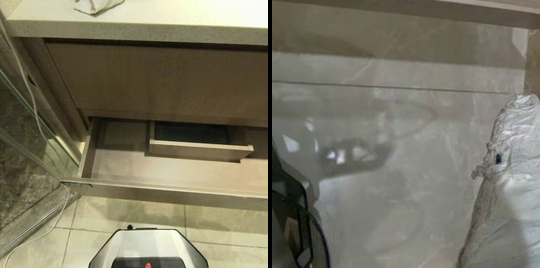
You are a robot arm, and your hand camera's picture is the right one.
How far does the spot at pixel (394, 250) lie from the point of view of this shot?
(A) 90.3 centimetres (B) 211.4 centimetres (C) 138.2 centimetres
(A) 90.3 centimetres
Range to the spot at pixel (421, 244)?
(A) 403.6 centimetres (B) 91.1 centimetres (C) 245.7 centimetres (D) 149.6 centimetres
(B) 91.1 centimetres
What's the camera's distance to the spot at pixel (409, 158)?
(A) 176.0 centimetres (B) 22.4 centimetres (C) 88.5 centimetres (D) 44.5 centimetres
(C) 88.5 centimetres
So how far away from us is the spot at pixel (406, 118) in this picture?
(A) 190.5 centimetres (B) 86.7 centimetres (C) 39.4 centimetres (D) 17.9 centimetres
(B) 86.7 centimetres
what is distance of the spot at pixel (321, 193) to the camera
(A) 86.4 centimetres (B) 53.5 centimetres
(A) 86.4 centimetres
